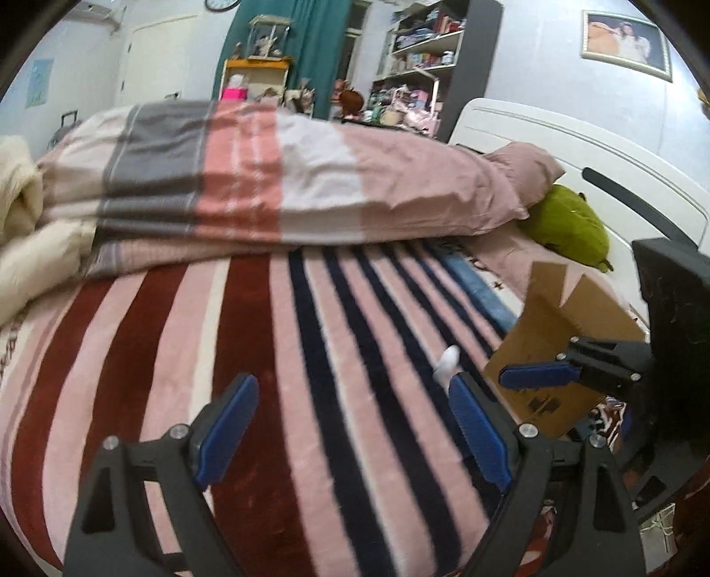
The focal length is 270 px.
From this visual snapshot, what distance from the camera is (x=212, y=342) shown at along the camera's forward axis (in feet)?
0.985

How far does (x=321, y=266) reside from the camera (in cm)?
50.6

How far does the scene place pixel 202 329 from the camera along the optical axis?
0.311 meters

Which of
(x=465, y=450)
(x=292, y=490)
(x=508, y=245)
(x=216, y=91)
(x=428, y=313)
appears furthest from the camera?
(x=216, y=91)

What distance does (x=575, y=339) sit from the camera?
0.162 metres

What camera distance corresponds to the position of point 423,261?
1.997 ft

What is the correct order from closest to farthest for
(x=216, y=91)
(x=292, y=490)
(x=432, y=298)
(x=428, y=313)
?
(x=292, y=490)
(x=428, y=313)
(x=432, y=298)
(x=216, y=91)

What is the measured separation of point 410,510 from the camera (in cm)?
19.3

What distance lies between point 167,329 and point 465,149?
783mm

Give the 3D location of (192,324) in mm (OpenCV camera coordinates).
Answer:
(-211, 31, 313)

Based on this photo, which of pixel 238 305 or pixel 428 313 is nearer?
pixel 238 305

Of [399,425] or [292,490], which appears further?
[399,425]

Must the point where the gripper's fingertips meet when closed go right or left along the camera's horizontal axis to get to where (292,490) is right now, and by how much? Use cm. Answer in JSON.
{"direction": "left", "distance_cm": 5.3}

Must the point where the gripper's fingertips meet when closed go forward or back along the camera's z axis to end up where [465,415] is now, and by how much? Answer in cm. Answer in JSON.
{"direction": "back", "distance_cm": 3.3}

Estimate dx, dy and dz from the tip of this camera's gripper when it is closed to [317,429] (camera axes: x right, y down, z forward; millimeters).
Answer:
(-35, 94, 118)

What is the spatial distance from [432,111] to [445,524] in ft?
6.567

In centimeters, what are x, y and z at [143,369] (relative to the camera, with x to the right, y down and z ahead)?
(-24.1, 7.9, 23.7)

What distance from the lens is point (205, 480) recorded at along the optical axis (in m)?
0.056

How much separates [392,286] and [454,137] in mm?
1337

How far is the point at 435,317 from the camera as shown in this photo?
0.443m

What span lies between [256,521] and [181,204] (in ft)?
1.510

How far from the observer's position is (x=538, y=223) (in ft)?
2.214

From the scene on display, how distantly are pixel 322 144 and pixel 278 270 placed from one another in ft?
0.985

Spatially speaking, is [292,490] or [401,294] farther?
[401,294]

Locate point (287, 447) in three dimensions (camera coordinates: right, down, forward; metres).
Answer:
(-0.062, 0.138, 0.224)

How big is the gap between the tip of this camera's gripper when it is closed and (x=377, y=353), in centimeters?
22.9

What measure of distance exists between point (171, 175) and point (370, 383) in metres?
0.465
